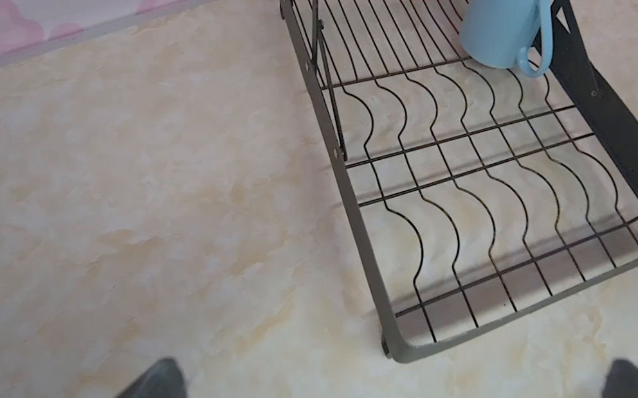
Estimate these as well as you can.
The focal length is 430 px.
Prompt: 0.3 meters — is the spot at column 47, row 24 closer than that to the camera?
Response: Nope

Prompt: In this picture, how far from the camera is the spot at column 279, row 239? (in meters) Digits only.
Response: 0.391

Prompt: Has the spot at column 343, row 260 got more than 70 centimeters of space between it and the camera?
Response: Nope

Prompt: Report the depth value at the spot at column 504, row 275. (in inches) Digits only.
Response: 14.0

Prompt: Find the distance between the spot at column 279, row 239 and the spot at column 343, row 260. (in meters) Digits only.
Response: 0.058

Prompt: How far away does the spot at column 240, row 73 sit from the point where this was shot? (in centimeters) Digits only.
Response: 47.1

